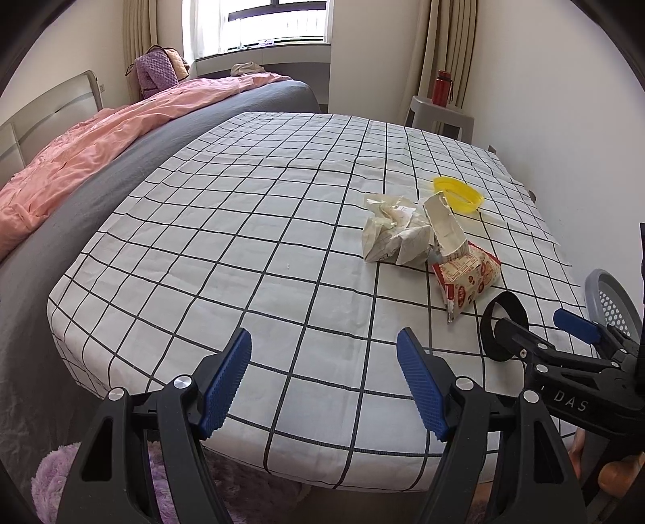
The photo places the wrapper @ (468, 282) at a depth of 16.8 centimeters.
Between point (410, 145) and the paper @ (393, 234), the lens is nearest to the paper @ (393, 234).
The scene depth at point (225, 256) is 21.5 centimeters.
